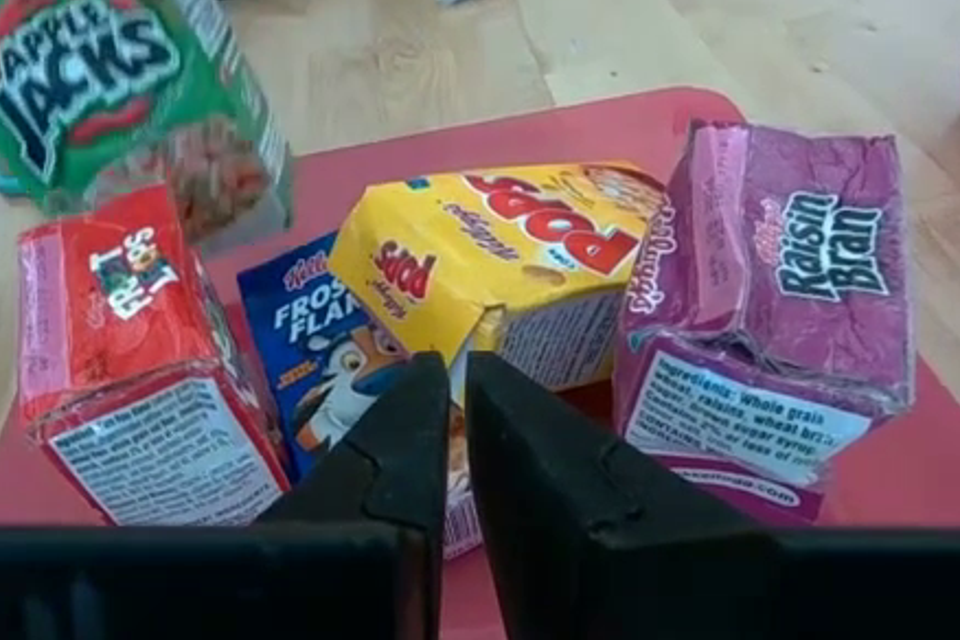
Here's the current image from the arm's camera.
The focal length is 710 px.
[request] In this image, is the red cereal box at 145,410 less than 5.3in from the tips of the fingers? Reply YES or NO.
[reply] YES.
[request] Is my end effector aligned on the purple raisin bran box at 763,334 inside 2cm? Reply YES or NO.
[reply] NO.
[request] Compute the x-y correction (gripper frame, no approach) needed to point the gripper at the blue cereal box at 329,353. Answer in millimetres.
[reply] Left by 28mm and down by 59mm.
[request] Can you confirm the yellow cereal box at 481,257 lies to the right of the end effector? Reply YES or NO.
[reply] YES.
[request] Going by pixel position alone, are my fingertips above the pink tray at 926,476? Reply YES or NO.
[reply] YES.
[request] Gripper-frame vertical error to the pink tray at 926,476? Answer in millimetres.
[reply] Down by 80mm.
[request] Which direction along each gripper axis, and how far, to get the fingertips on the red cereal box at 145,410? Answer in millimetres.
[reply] Left by 59mm, down by 25mm and forward by 30mm.
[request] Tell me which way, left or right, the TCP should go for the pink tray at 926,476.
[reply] Right.
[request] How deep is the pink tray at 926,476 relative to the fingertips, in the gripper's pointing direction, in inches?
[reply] About 3.1in.
